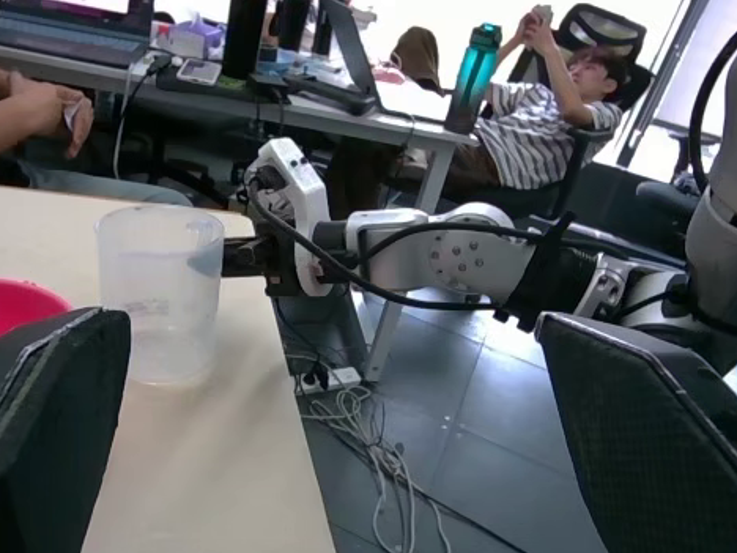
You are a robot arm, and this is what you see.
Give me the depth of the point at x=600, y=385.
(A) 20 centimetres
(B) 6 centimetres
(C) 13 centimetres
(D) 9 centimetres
D
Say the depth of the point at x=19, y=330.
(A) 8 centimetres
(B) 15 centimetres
A
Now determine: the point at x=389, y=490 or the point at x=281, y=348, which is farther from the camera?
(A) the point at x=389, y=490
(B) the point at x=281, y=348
A
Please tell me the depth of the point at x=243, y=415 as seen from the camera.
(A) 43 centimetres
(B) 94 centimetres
A
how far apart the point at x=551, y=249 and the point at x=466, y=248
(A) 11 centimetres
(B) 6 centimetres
B
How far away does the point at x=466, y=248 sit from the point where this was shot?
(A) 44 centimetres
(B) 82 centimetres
A
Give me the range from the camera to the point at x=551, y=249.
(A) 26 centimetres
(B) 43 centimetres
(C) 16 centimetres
B
